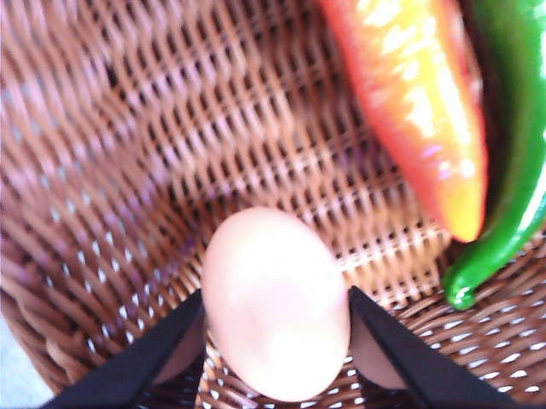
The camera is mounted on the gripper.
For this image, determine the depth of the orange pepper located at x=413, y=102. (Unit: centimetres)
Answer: 10cm
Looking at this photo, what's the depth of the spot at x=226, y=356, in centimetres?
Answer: 11cm
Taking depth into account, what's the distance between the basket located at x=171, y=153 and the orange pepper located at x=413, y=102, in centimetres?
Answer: 8cm
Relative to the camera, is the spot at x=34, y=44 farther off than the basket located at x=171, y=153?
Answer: No
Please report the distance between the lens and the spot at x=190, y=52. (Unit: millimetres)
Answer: 123mm
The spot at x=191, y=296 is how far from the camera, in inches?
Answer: 5in
